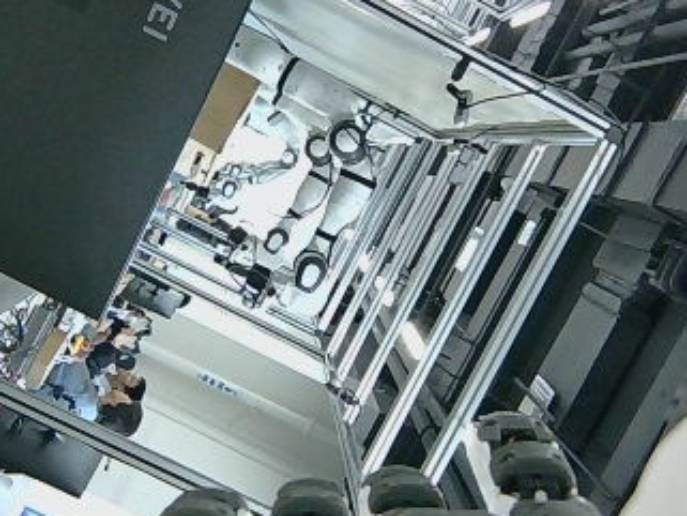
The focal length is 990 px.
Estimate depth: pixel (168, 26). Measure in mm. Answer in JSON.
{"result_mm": 682}

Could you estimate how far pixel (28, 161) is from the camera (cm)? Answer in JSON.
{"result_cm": 71.0}

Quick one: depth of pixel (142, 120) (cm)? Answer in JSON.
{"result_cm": 69.9}

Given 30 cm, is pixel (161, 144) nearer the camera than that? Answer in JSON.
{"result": false}

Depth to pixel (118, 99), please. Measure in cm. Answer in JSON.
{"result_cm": 69.5}

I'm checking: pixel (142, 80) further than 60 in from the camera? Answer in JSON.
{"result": false}

